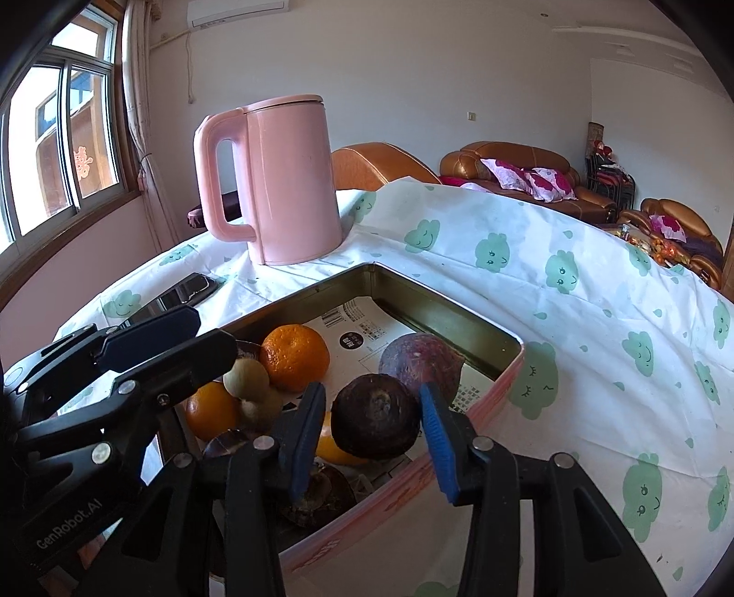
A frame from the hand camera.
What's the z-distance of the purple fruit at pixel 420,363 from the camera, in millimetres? 143 millimetres or so.
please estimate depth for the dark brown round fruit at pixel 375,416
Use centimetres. Maybe 10.6 centimetres.
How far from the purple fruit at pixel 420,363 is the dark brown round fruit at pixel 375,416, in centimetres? Close to 4.6 centimetres.
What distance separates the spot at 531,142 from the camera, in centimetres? Estimated at 244.7 centimetres.
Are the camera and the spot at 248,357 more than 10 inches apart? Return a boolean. False
